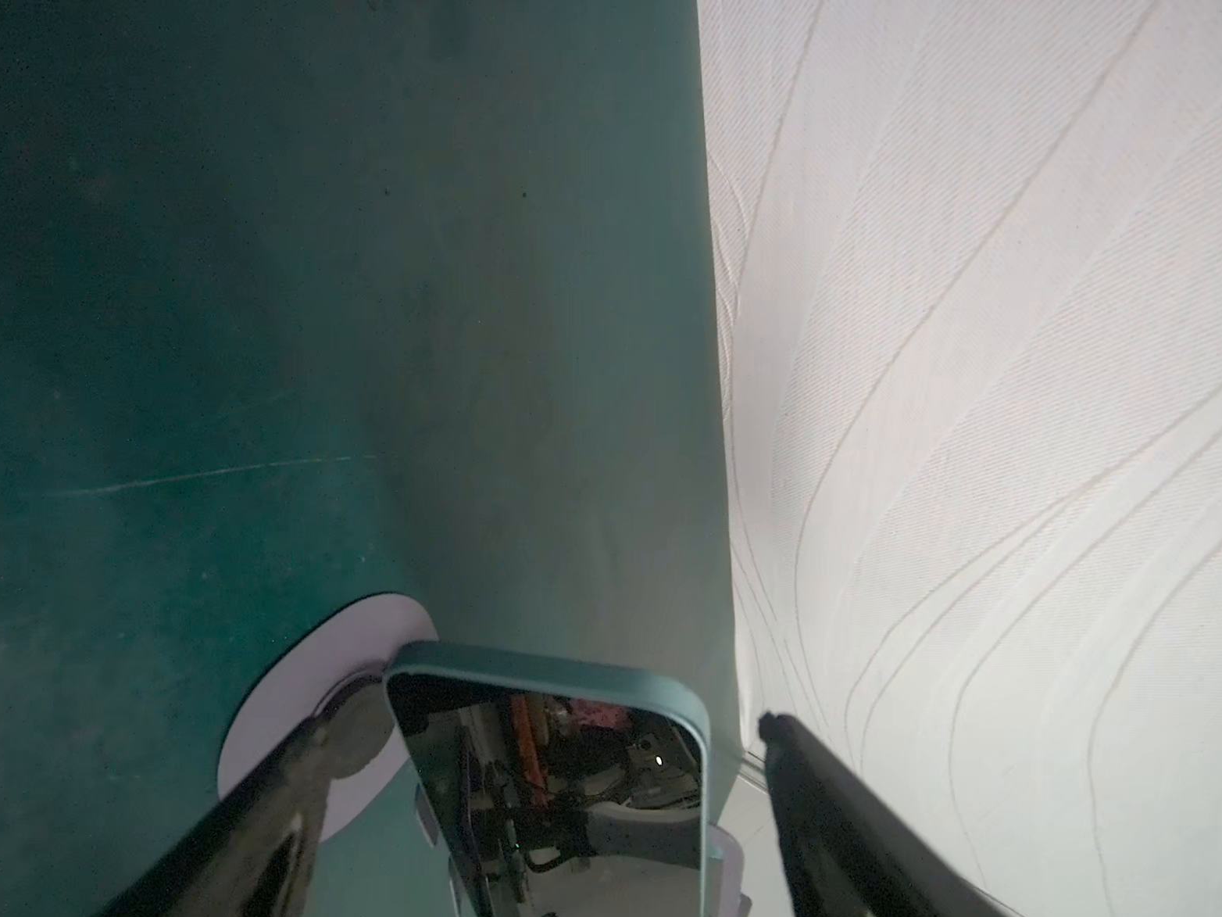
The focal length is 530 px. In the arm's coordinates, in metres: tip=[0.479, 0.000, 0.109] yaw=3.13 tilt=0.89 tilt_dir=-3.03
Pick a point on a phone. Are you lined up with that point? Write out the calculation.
Phone: at (559, 796)
Spot straight below the gripper: (457, 690)
Error right in the picture ≈ 0.014 m
Error up in the picture ≈ -0.030 m
Picture right, in the arm's axes = (cos(yaw), sin(yaw)) = (cos(3.13), sin(3.13)) = (-1.000, 0.012)
Picture up, in the arm's axes = (-sin(yaw), cos(yaw)) = (-0.012, -1.000)
Move = error right × picture right + error up × picture up = 0.014 × (-1.000, 0.012) + (-0.030) × (-0.012, -1.000) = (-0.014, 0.030) m
Goal = tip + move = (0.479, 0.000) + (-0.014, 0.030) = (0.465, 0.030) m
Length of the move = √((-0.014)² + 0.030²) = 0.033 m
Lined up (within 0.02 m)? 0.033 ≥ 0.02, so no
